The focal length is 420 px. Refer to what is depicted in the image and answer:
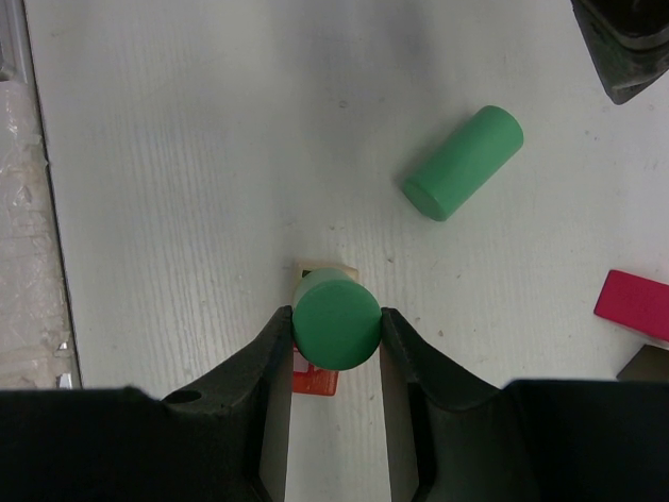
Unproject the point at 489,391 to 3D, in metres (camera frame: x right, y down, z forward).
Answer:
(0.027, 0.025, 0.072)

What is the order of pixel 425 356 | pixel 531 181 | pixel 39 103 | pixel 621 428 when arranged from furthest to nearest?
pixel 531 181
pixel 39 103
pixel 425 356
pixel 621 428

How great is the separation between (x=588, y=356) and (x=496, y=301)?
0.227 feet

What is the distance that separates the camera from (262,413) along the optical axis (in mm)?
73

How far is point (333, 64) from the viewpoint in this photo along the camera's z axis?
21.8 cm

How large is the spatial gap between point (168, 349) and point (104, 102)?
0.124 m

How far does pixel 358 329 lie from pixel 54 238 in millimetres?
160

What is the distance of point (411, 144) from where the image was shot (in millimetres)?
224

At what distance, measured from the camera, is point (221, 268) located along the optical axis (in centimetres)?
21.3

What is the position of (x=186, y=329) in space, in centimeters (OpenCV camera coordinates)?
(-7.4, 3.9, 21.1)

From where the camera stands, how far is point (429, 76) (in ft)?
0.736

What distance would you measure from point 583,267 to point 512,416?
0.243 meters

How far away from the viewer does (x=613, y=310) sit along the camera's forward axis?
0.235 m

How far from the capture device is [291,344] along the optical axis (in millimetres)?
109

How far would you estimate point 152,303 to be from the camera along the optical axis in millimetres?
209

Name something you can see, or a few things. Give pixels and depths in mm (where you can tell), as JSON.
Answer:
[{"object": "upright green cylinder", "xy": [336, 319], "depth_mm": 133}, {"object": "red block", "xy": [315, 381], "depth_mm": 191}, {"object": "tan block", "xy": [353, 273]}]

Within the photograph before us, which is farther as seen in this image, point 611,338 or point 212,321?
point 611,338

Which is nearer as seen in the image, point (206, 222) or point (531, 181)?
point (206, 222)
